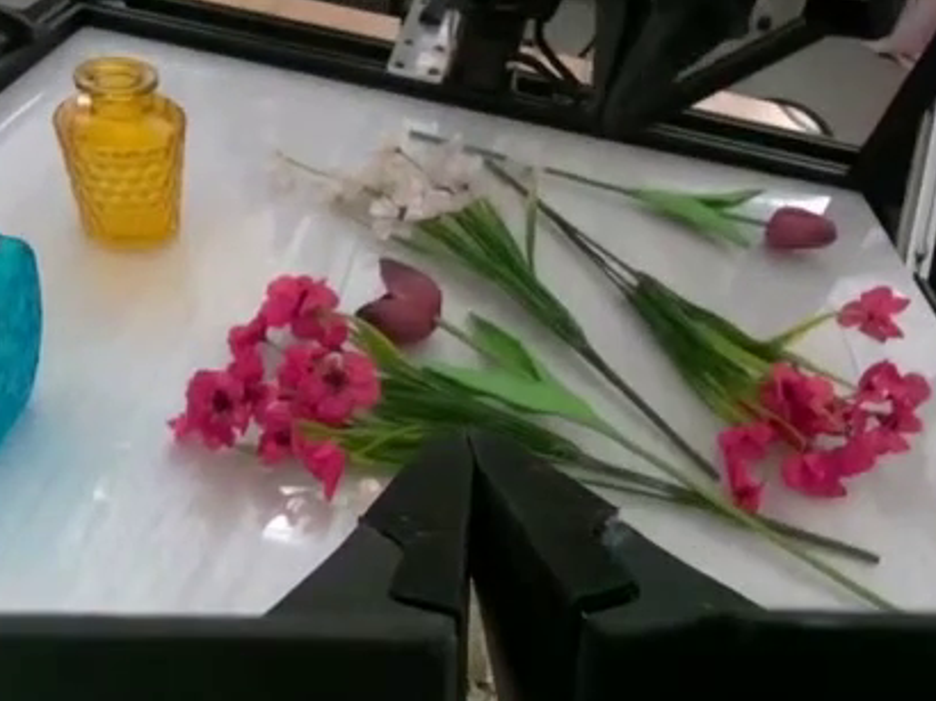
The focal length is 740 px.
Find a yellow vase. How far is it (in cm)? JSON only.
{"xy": [119, 122], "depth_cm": 42.6}
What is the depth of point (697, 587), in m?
0.06
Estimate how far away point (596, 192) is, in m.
0.61
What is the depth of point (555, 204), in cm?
59.0
